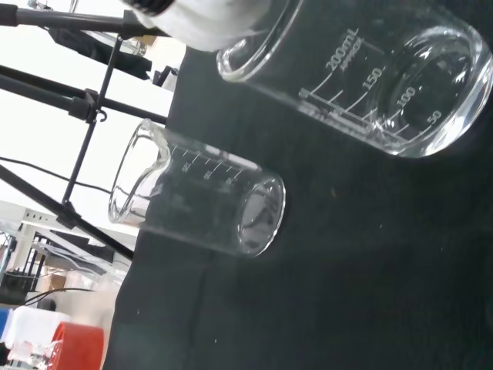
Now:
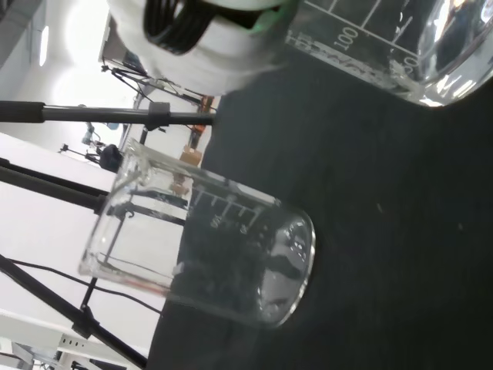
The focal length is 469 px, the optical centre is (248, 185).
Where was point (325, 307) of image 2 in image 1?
[290, 254]
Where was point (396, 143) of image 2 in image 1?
[351, 146]
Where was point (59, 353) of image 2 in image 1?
[21, 224]
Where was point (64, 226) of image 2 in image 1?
[21, 105]
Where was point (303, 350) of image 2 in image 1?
[273, 280]
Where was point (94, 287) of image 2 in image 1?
[74, 183]
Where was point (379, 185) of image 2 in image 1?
[336, 175]
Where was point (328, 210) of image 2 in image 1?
[297, 179]
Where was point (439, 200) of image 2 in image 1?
[372, 203]
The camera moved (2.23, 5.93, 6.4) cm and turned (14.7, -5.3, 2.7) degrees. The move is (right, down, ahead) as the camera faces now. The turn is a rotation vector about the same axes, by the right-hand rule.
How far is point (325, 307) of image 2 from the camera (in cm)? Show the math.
Match in image 1: (290, 254)
Lens distortion: small
Corrected for the turn = (290, 254) rotated by (-14.7, 5.3, -2.7) degrees = (346, 383)
Disparity in y = 383 - 307 = 76 px
Pixels from centre = 383 - 185 = 198 px
Depth = (focal length * move down - pixels from centre * move ahead) / disparity = (469 * 5.93 - 198 * 6.4) / 76 = (2781.17 - 1267.2) / 76 = 1513.97 / 76 = 19.9 cm
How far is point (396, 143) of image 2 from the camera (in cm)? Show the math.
Match in image 1: (351, 146)
Lens distortion: small
Corrected for the turn = (351, 146) rotated by (-14.7, 5.3, -2.7) degrees = (400, 262)
Disparity in y = 262 - 143 = 119 px
Pixels from centre = 262 - 185 = 77 px
Depth = (focal length * move down - pixels from centre * move ahead) / disparity = (469 * 5.93 - 77 * 6.4) / 119 = (2781.17 - 492.8) / 119 = 2288.37 / 119 = 19.2 cm
